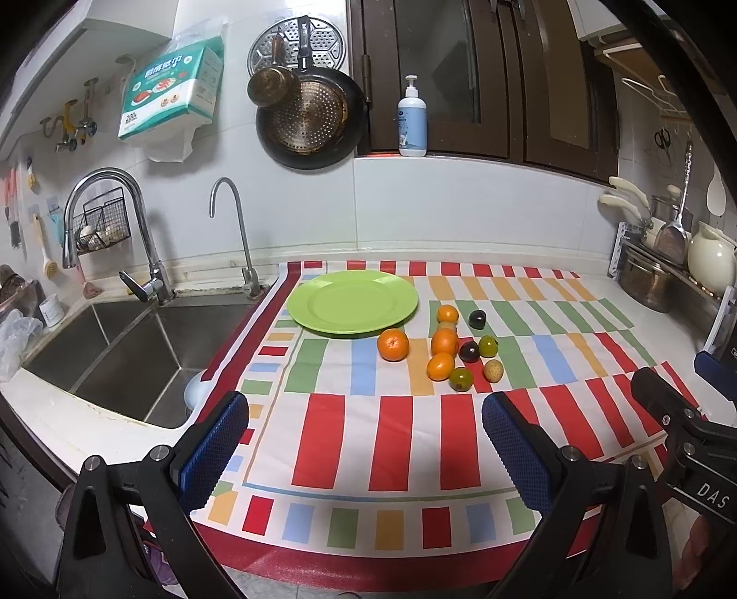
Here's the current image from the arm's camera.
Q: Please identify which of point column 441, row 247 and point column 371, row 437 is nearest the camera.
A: Point column 371, row 437
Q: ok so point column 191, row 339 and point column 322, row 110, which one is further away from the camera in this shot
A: Point column 191, row 339
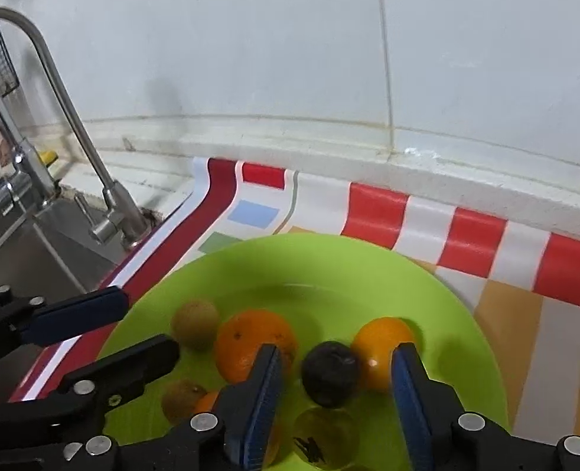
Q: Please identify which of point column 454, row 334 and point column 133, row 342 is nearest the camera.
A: Point column 454, row 334
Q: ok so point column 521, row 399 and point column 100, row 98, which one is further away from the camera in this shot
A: Point column 100, row 98
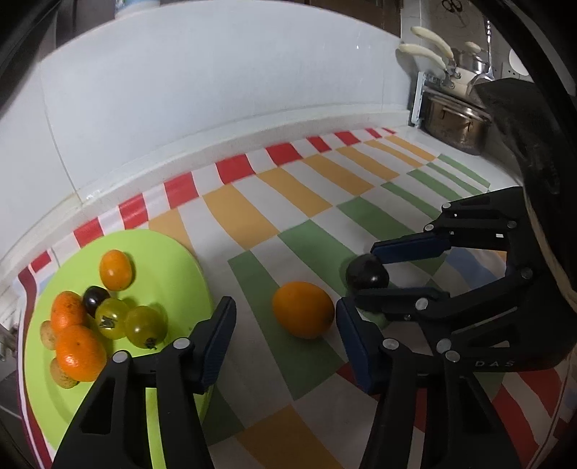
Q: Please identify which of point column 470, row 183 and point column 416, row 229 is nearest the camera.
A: Point column 416, row 229
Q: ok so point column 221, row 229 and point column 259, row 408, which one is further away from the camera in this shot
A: Point column 221, row 229
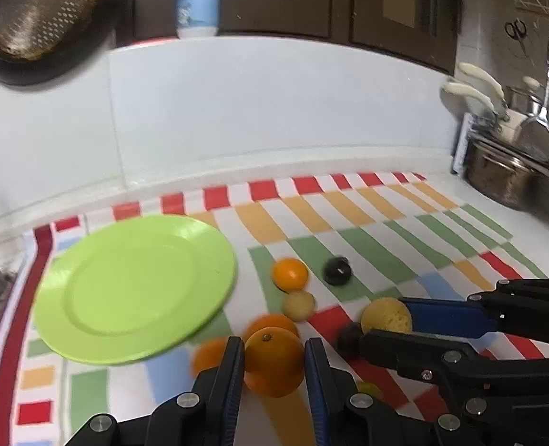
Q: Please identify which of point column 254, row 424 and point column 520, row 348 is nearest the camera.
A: Point column 254, row 424
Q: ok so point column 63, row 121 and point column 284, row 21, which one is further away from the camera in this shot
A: Point column 284, row 21
